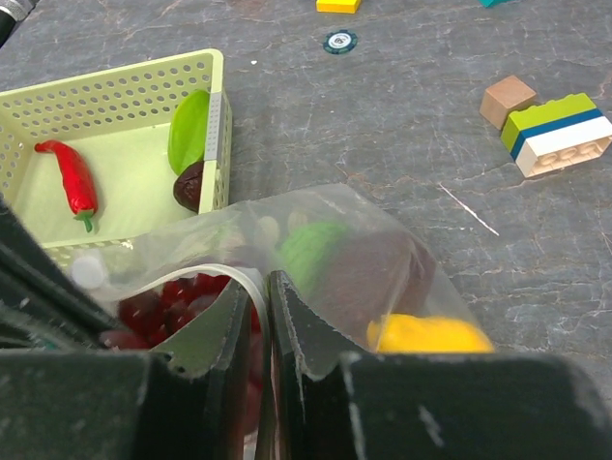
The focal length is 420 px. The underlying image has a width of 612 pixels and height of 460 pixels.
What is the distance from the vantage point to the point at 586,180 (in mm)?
374

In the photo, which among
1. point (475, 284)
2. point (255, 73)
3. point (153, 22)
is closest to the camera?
point (475, 284)

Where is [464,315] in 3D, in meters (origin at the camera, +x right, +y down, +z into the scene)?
(0.120, 0.065, 0.331)

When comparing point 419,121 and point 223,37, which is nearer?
point 419,121

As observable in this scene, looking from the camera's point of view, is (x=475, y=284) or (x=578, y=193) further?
(x=578, y=193)

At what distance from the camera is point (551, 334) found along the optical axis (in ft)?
1.05

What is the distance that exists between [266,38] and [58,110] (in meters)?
0.27

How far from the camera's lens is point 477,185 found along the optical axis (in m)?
0.39

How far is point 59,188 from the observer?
462mm

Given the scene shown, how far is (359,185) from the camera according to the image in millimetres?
405

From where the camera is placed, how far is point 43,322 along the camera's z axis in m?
0.12

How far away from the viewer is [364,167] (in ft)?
1.36

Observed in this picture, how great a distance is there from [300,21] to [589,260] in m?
0.42

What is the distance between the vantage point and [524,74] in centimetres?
43.9

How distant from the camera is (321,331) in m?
0.09

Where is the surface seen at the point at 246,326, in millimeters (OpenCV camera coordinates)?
(-16, 25, 107)

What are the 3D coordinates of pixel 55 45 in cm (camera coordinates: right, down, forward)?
(-39.0, -28.9, 61.3)

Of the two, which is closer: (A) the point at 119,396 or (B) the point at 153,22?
(A) the point at 119,396

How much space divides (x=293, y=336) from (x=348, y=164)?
346 millimetres

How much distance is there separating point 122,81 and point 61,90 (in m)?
0.07

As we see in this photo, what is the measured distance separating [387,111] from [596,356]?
27.6 cm

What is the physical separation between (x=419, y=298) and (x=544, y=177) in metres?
0.16

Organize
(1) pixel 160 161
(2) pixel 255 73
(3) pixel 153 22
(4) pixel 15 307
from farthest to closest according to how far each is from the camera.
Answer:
1. (3) pixel 153 22
2. (2) pixel 255 73
3. (1) pixel 160 161
4. (4) pixel 15 307
